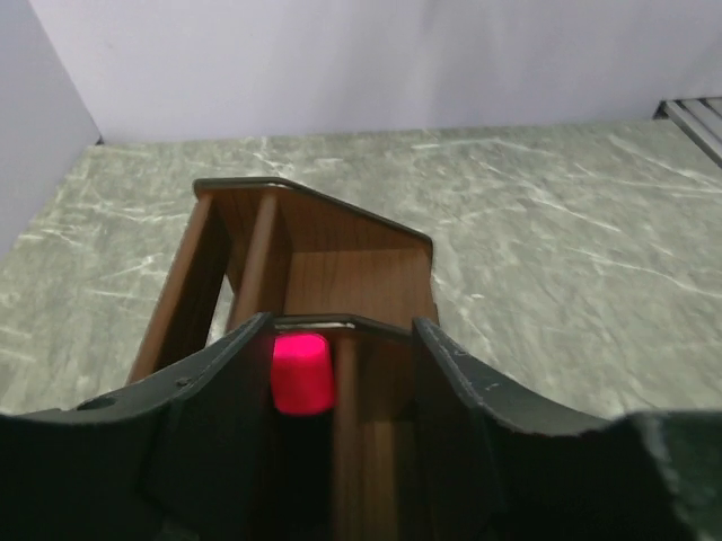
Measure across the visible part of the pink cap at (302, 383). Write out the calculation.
Actual span ≈ 3.5 cm
Edge pixels: (302, 334), (302, 415)
Span in the image = 415 - 334 = 81 px
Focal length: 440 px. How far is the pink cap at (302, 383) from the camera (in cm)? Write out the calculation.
Depth = focal length * actual span / span in the image = 440 * 3.5 / 81 = 19.0 cm
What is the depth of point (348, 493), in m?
0.15
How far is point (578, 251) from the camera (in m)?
0.38
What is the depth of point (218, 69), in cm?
50.6
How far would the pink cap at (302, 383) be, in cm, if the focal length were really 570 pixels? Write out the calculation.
Depth = focal length * actual span / span in the image = 570 * 3.5 / 81 = 24.6 cm
